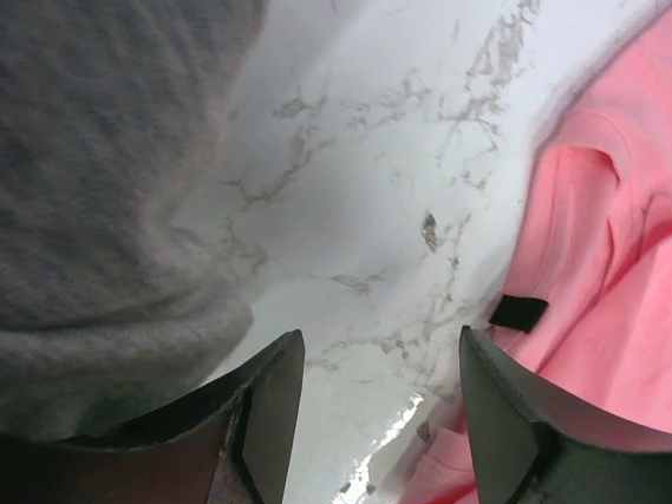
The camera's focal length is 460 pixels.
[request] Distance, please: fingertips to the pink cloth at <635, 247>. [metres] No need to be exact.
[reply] about 0.16 metres
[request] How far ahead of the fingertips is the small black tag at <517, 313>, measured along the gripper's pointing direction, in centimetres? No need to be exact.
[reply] about 3 centimetres
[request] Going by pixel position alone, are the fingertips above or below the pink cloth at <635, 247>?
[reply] below
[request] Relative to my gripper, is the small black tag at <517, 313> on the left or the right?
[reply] right
